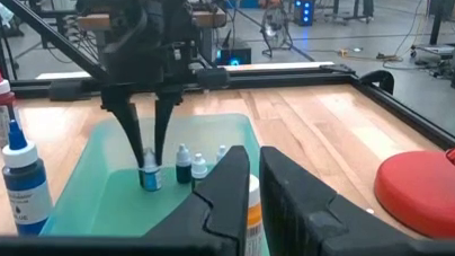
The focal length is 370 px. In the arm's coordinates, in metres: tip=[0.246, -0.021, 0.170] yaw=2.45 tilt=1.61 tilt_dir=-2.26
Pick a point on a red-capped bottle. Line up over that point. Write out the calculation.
Red-capped bottle: at (0, 99)
Going straight down, the gripper lands: below the image
Error right in the image ≈ -0.238 m
Error up in the image ≈ 0.264 m
Image right, in the arm's axes = (cos(yaw), sin(yaw)) = (cos(2.45), sin(2.45)) = (-0.770, 0.638)
Image up, in the arm's axes = (-sin(yaw), cos(yaw)) = (-0.638, -0.770)
Move = error right · image right + error up · image up = -0.238 · (-0.770, 0.638) + 0.264 · (-0.638, -0.770) = (0.015, -0.355) m
Goal = tip + move = (0.246, -0.021) + (0.015, -0.355) = (0.261, -0.376) m
Length of the move = √(0.015² + (-0.355)²) = 0.355 m
Lined up before moving (within 0.02 m)? 0.355 ≥ 0.02, so no
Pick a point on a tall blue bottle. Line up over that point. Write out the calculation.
Tall blue bottle: at (23, 171)
Going straight down, the gripper lands: below the image
Error right in the image ≈ -0.162 m
Error up in the image ≈ 0.154 m
Image right, in the arm's axes = (cos(yaw), sin(yaw)) = (cos(2.45), sin(2.45)) = (-0.770, 0.638)
Image up, in the arm's axes = (-sin(yaw), cos(yaw)) = (-0.638, -0.770)
Move = error right · image right + error up · image up = -0.162 · (-0.770, 0.638) + 0.154 · (-0.638, -0.770) = (0.026, -0.222) m
Goal = tip + move = (0.246, -0.021) + (0.026, -0.222) = (0.272, -0.243) m
Length of the move = √(0.026² + (-0.222)²) = 0.224 m
Lined up before moving (within 0.02 m)? 0.224 ≥ 0.02, so no
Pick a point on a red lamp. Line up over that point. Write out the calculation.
Red lamp: at (446, 192)
Going straight down, the gripper lands: below the image
Error right in the image ≈ 0.221 m
Error up in the image ≈ 0.228 m
Image right, in the arm's axes = (cos(yaw), sin(yaw)) = (cos(2.45), sin(2.45)) = (-0.770, 0.638)
Image up, in the arm's axes = (-sin(yaw), cos(yaw)) = (-0.638, -0.770)
Move = error right · image right + error up · image up = 0.221 · (-0.770, 0.638) + 0.228 · (-0.638, -0.770) = (-0.316, -0.035) m
Goal = tip + move = (0.246, -0.021) + (-0.316, -0.035) = (-0.070, -0.056) m
Length of the move = √((-0.316)² + (-0.035)²) = 0.318 m
Lined up before moving (within 0.02 m)? 0.318 ≥ 0.02, so no
